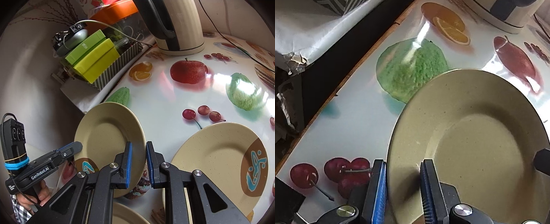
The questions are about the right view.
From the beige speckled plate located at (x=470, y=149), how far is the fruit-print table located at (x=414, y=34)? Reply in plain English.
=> approx 148 mm
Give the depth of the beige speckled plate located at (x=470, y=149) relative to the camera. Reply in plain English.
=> About 152 mm from the camera.
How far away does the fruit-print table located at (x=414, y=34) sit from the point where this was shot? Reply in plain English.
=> Approximately 242 mm.
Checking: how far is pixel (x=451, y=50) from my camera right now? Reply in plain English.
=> I'd estimate 254 mm.
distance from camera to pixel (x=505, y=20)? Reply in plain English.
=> Close to 325 mm.
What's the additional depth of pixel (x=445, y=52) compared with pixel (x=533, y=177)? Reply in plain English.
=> Just about 87 mm.
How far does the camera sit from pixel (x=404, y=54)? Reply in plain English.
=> Depth: 221 mm.
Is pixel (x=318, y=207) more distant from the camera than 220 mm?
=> no
